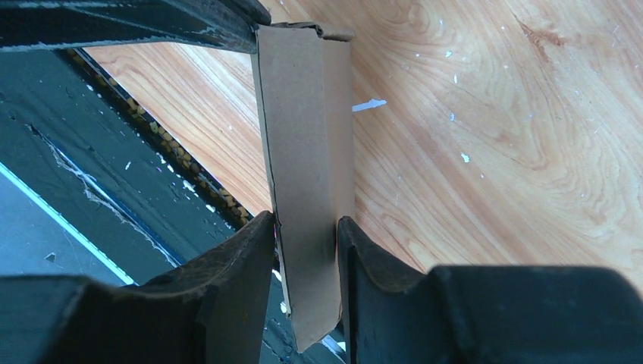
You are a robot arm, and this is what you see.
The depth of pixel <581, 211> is 191 millimeters.
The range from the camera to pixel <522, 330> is 30 millimeters.
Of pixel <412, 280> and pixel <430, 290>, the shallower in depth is pixel <430, 290>.
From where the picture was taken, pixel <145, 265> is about 278 millimeters away.
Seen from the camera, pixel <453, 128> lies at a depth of 189 millimeters.
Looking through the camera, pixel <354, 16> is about 178 millimeters away.
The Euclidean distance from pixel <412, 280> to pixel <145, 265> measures 271 millimeters.
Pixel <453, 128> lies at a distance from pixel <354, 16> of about 85 millimeters.
